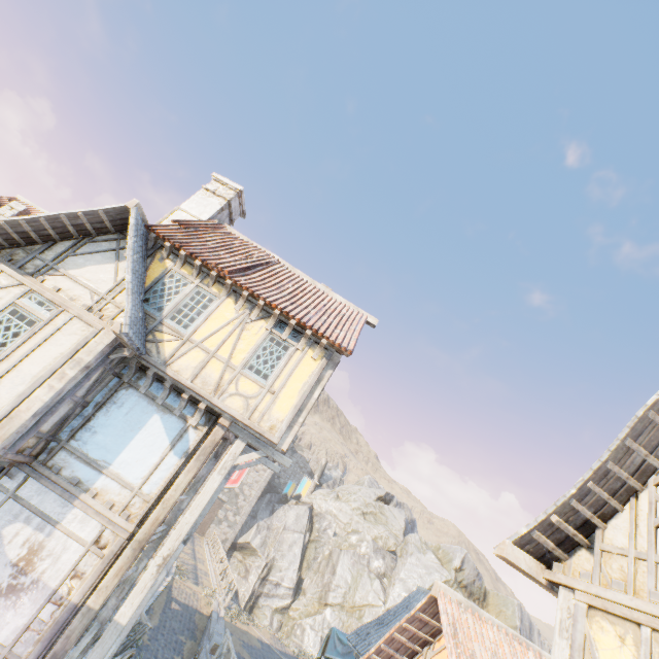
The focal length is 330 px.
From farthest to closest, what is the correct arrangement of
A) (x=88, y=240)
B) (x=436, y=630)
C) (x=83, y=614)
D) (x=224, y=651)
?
(x=224, y=651), (x=88, y=240), (x=436, y=630), (x=83, y=614)

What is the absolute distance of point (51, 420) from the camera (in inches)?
279

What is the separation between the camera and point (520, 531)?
5.18 meters

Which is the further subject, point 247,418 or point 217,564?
point 217,564

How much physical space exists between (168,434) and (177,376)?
1.42 m

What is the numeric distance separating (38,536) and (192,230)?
8.50m

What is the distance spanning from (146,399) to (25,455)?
7.90ft

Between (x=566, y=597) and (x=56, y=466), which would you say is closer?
(x=566, y=597)

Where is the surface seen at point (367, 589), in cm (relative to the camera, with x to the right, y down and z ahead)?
(367, 2540, 3219)

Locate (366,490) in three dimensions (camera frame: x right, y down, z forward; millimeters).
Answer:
(5159, 22741, 46500)

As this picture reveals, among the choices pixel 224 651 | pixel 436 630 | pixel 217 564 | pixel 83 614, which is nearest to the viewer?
pixel 83 614

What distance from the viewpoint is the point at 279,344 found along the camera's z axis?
29.8 feet

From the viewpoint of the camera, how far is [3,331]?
7.25m

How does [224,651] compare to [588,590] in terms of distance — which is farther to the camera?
[224,651]

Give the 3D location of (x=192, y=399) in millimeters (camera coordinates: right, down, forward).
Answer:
(-3523, 1781, 8445)

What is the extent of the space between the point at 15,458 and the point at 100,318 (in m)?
3.25

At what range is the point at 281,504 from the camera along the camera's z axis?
137 ft

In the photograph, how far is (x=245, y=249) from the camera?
11852mm

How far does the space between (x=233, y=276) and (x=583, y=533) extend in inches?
359

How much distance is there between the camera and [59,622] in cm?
621

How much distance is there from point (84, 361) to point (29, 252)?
12.5ft

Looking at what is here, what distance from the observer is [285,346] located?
909 centimetres

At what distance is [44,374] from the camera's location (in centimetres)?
693
